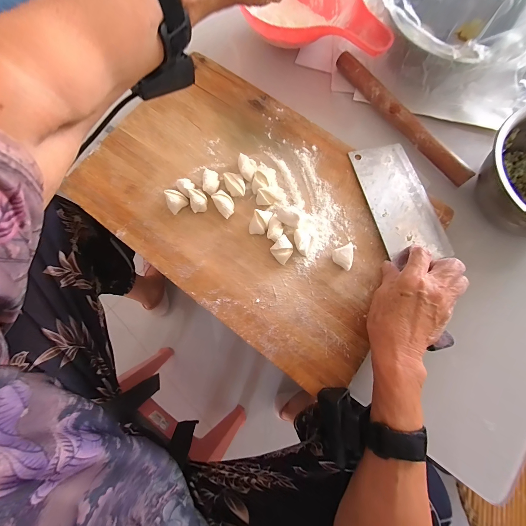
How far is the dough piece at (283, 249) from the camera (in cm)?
32.9
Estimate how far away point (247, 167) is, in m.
0.343
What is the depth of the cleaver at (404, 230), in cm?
33.0
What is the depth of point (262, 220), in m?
0.324
